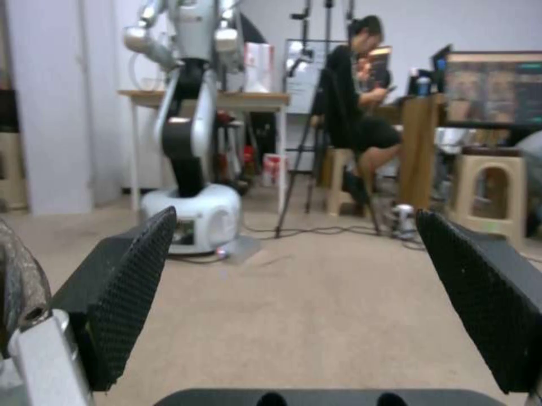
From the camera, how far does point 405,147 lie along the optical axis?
1806 mm

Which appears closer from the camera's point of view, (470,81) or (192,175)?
(192,175)

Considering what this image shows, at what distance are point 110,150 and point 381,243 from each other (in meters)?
1.87

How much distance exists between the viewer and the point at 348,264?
1194 mm

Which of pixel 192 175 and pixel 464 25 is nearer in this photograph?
pixel 192 175

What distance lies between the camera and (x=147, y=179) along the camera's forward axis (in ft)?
6.91

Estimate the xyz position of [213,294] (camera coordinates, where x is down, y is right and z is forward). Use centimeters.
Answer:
(23.9, -20.5, 95.6)

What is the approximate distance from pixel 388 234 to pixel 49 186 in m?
1.98

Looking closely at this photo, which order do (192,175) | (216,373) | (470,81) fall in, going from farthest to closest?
(470,81) → (192,175) → (216,373)

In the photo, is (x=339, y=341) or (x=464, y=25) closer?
(x=339, y=341)

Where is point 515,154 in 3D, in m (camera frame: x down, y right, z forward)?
(-0.179, 1.209, 1.350)

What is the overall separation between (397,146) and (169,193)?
133.9cm

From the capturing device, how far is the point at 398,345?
2.433 ft

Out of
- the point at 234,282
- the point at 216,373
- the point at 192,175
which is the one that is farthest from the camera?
the point at 192,175

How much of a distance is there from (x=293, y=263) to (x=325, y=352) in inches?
19.27

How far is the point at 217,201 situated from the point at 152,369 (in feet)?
2.19

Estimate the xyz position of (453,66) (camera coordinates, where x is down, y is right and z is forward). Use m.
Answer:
(-0.556, 0.986, 1.479)

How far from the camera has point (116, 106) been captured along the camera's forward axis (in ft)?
6.57

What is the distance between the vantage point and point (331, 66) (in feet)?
5.28

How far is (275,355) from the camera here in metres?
0.70

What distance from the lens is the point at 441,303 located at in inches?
36.85

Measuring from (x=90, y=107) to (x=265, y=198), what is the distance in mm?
1298

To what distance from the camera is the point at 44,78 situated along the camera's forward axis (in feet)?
4.97
